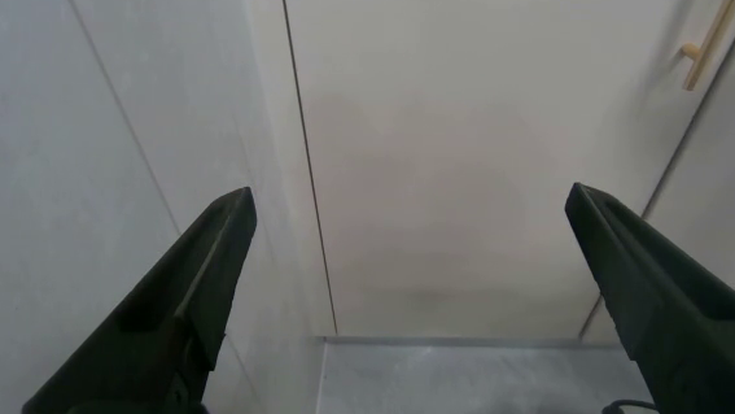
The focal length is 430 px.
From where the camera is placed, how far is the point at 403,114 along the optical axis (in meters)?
0.409

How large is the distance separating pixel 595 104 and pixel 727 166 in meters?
0.177

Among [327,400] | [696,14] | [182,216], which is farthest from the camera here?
[327,400]

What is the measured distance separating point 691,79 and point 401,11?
0.265 metres

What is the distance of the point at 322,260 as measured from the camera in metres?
0.551

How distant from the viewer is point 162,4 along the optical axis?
223 mm

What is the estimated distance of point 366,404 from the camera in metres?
0.676

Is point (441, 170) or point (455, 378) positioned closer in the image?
point (441, 170)

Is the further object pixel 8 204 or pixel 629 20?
pixel 629 20

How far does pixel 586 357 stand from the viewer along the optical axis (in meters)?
0.729

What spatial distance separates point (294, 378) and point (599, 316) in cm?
45.4

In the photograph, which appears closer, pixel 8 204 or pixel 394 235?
pixel 8 204

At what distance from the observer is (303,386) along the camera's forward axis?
1.906 feet

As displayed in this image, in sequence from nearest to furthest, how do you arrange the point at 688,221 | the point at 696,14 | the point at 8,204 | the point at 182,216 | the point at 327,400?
the point at 8,204, the point at 182,216, the point at 696,14, the point at 688,221, the point at 327,400

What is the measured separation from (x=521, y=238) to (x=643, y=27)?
9.92 inches

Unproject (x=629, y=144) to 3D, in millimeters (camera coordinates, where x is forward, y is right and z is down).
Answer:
(416, 267, -63)

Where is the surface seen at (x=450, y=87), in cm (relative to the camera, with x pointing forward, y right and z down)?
(38.8, 7.7, -11.0)

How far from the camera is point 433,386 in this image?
0.700 m

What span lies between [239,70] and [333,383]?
0.548 meters

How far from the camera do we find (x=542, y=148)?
425 millimetres

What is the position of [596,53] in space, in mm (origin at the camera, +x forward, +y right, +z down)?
(361, 201, -134)

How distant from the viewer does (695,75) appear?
0.358 m

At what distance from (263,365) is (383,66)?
304mm
